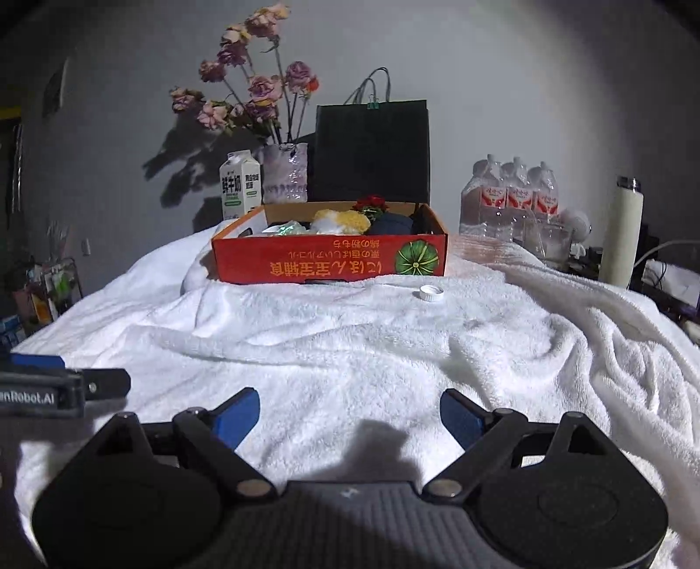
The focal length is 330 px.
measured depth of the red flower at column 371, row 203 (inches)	21.2
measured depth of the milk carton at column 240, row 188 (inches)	26.4
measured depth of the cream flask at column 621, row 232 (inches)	14.8
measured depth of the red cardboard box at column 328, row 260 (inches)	16.7
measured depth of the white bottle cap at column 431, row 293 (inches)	15.4
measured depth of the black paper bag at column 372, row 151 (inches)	24.4
